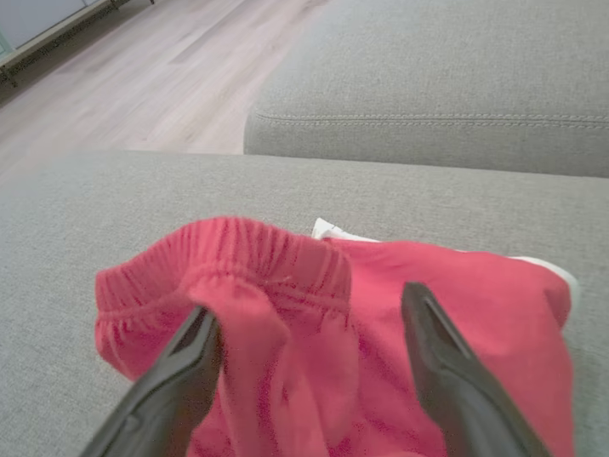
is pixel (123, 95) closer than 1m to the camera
No
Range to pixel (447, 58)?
0.45m
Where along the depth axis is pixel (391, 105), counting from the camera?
0.45m
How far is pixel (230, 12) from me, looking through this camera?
2.10m
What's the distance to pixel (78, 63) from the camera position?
2.14m
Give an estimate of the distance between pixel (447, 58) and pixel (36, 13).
2.27m
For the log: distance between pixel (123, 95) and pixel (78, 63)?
0.72m
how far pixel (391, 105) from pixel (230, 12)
1.93m
